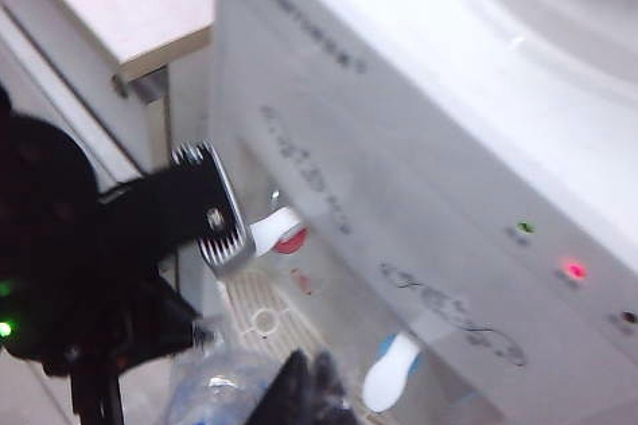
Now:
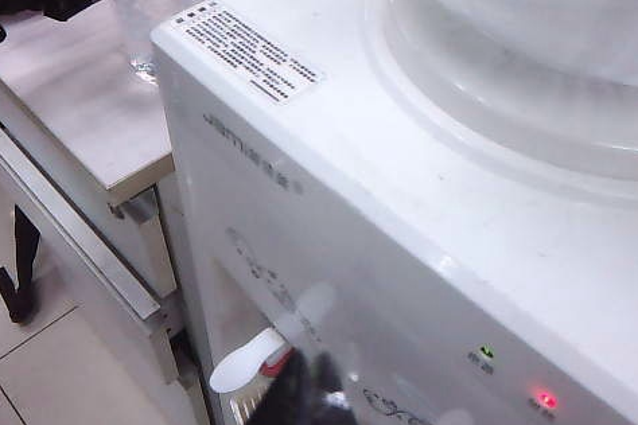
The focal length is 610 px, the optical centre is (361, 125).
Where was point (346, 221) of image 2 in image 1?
[406, 100]
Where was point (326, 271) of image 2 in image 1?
[369, 149]
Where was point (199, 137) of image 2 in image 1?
[253, 11]
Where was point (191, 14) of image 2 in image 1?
out of view
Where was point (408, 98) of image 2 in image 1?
out of view
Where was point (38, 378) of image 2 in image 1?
hidden
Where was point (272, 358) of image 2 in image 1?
[287, 234]
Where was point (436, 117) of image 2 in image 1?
[497, 15]
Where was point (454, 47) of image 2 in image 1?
out of view
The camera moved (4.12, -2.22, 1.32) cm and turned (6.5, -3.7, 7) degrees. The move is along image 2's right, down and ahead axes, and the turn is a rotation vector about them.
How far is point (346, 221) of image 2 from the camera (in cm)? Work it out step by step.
Match in image 1: (406, 100)
Lens distortion: small
Without the rotation = (406, 100) rotated by (-6.5, 3.7, -7) degrees = (447, 161)
Parallax in x = 447 - 346 = 101 px
Pixels from centre = 447 - 361 = 86 px
Depth = (focal length * move right - pixels from centre * move ahead) / parallax = (610 * 4.12 - 86 * 1.32) / 101 = (2513.2 - 113.52) / 101 = 2399.68 / 101 = 23.8 cm
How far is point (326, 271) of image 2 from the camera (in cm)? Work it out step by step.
Match in image 1: (369, 149)
Lens distortion: small
Without the rotation = (369, 149) rotated by (-6.5, 3.7, -7) degrees = (416, 215)
Parallax in x = 416 - 326 = 90 px
Pixels from centre = 416 - 361 = 55 px
Depth = (focal length * move right - pixels from centre * move ahead) / parallax = (610 * 4.12 - 55 * 1.32) / 90 = (2513.2 - 72.6) / 90 = 2440.6 / 90 = 27.1 cm
